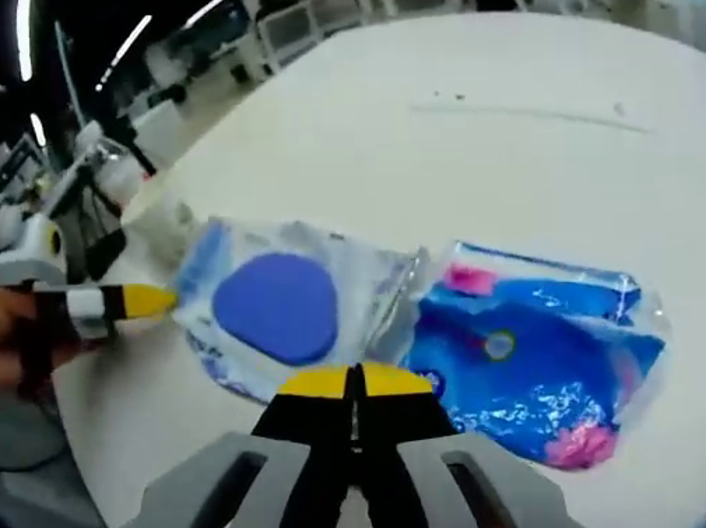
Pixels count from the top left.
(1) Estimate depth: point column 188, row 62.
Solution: 3147 millimeters.
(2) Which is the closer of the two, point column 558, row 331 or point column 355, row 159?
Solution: Point column 558, row 331.
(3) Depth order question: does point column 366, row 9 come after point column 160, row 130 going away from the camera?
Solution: Yes.
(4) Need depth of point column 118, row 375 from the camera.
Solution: 219 millimeters.
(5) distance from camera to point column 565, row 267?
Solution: 148 millimeters.
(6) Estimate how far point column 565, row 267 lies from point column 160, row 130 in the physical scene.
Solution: 1811 millimeters.
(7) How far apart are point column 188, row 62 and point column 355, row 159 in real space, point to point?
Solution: 4732 millimeters.
